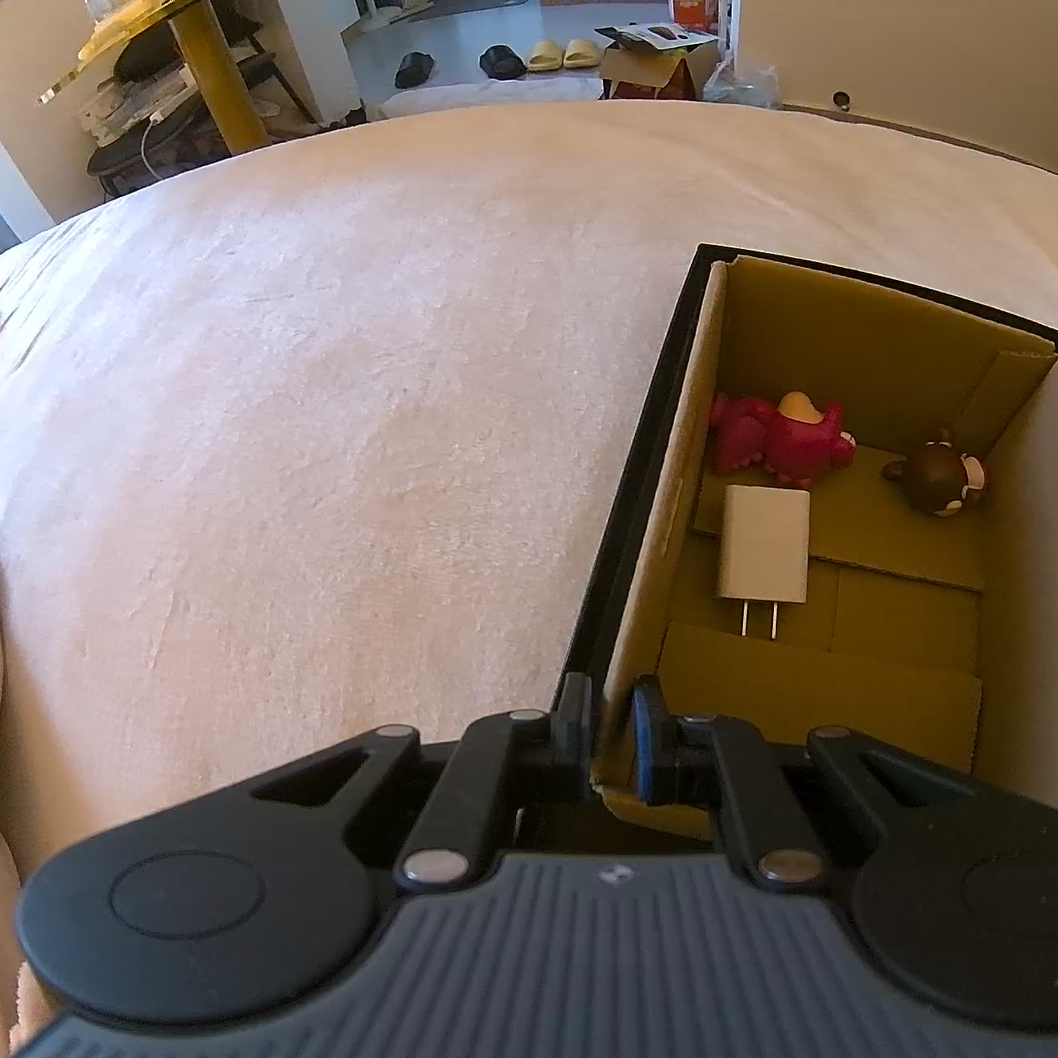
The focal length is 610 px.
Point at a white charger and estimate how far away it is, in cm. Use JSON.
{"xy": [766, 544], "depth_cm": 23.0}
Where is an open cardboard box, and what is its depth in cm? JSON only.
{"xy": [867, 343], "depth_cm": 21.5}
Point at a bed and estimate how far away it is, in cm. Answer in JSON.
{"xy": [338, 408], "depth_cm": 31.0}
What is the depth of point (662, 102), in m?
0.440
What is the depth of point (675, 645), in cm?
23.0
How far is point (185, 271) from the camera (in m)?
0.408
